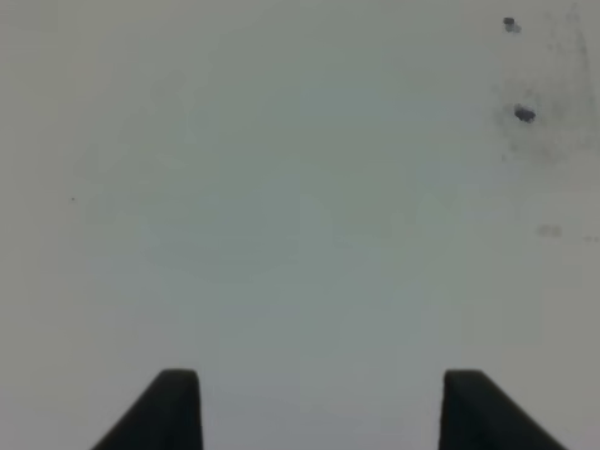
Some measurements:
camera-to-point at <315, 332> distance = 35.3 cm
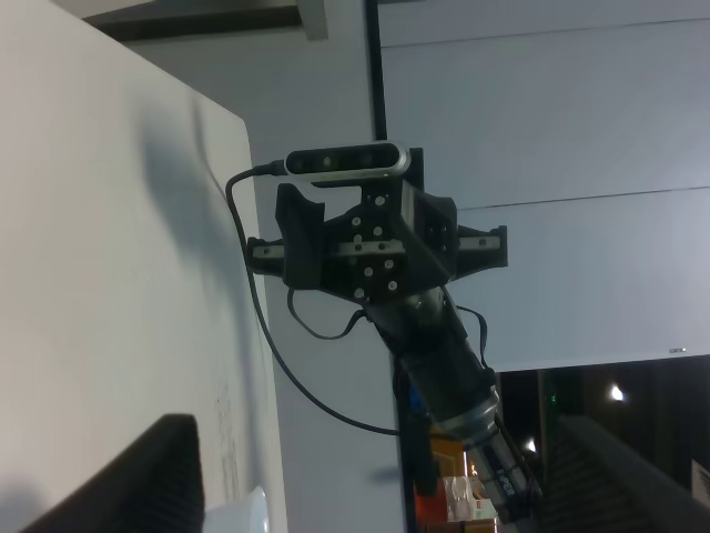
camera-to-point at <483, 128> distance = 110.3 cm
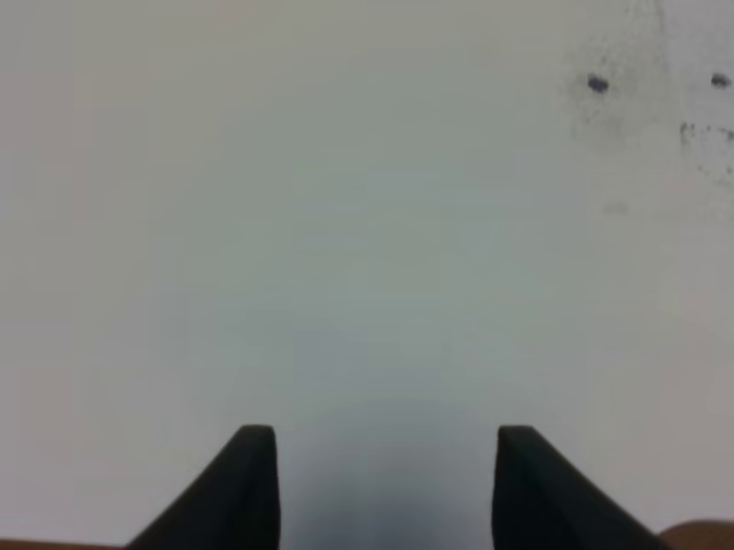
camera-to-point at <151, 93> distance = 37.0 cm
